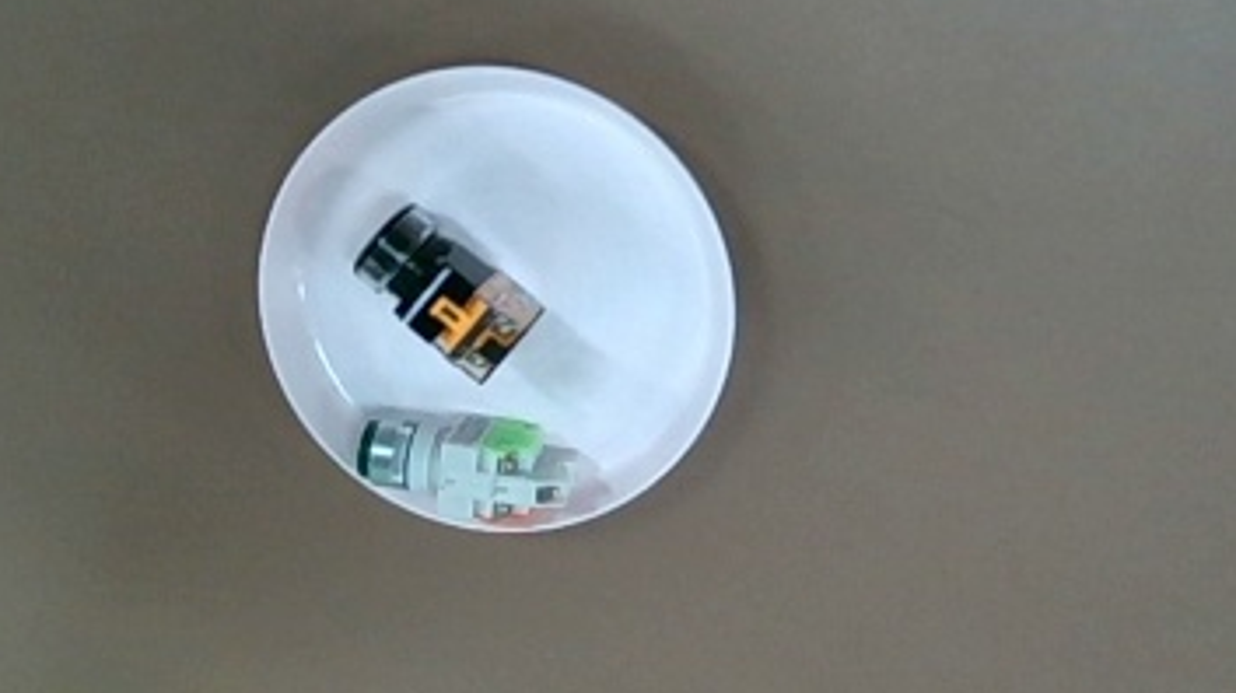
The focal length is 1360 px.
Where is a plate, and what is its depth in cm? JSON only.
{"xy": [526, 162], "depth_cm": 51.3}
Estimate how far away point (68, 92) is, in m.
0.525
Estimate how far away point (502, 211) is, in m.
0.520
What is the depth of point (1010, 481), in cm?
53.7
